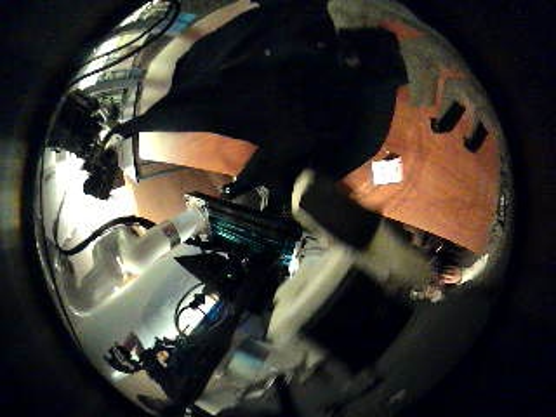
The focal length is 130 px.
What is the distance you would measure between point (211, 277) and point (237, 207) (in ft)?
0.794

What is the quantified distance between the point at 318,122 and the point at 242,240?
1.292ft

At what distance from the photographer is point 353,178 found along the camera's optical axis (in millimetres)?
188

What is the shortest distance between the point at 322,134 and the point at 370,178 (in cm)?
10.3

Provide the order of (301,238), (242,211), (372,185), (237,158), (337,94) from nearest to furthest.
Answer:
(337,94), (372,185), (237,158), (301,238), (242,211)

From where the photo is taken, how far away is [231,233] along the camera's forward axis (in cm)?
43.7

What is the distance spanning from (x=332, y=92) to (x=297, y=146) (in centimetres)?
10.4

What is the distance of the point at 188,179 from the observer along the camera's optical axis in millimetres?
1547

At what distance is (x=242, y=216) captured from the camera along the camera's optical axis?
1.277 ft

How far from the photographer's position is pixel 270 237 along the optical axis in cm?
37.1

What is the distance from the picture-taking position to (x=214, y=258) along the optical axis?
51.9cm

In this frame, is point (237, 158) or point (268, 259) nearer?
point (237, 158)

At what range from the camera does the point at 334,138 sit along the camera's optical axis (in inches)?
6.90

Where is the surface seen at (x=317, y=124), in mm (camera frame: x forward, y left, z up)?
(177, -67, 125)

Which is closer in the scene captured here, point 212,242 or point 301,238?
point 301,238

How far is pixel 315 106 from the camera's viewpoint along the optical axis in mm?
167

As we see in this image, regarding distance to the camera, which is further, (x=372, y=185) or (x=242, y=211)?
(x=242, y=211)

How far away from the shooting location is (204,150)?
29.2cm

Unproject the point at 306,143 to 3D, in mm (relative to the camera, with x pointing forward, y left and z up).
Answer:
(195, -53, 99)

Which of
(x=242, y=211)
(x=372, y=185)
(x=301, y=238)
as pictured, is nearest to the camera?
(x=372, y=185)

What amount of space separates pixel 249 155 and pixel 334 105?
176 mm

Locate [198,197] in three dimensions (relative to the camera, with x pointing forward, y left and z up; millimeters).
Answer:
(451, 279, 29)

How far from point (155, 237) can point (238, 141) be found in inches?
14.34
